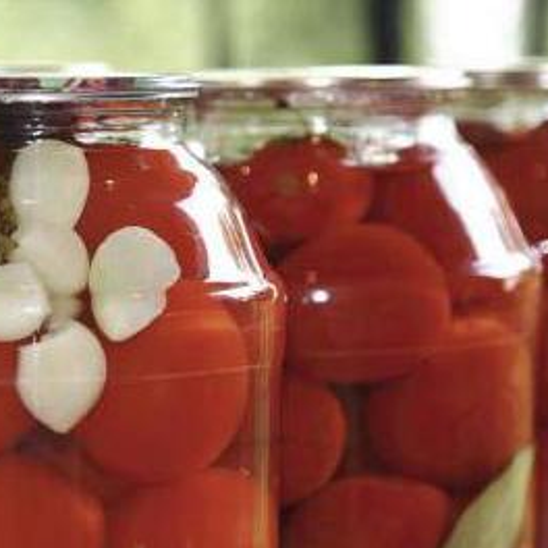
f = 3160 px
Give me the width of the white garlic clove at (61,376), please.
The true width of the white garlic clove at (61,376) is 0.9 inches.

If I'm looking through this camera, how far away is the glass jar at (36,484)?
The photo places the glass jar at (36,484) at a depth of 33.4 inches.

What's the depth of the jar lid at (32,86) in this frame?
The z-distance from the camera to the jar lid at (32,86) is 33.3 inches.

